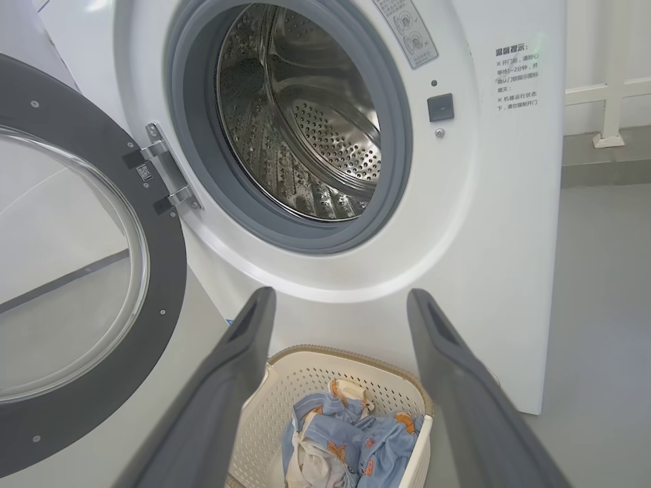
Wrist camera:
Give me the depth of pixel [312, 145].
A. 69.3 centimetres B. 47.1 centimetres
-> A
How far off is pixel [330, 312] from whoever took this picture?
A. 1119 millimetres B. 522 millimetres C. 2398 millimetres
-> B
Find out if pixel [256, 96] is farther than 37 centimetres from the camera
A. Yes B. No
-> A
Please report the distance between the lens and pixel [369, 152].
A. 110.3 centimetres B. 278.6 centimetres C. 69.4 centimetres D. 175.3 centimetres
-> C
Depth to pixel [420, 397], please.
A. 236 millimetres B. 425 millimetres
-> B
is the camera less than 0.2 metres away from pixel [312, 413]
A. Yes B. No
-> B
